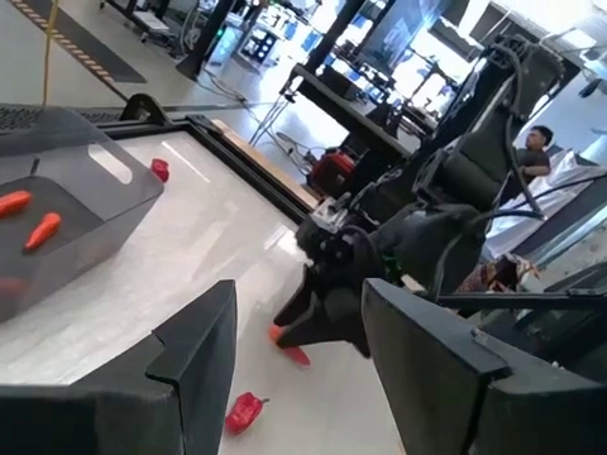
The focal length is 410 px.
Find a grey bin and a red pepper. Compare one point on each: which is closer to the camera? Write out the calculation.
Grey bin: at (94, 171), depth ≈ 42.7 cm
Red pepper: at (248, 405), depth ≈ 34.1 cm
Depths: 34.1 < 42.7
Closer to the camera: red pepper
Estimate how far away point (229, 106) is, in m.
4.222
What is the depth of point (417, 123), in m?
1.348
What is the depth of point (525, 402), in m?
0.048
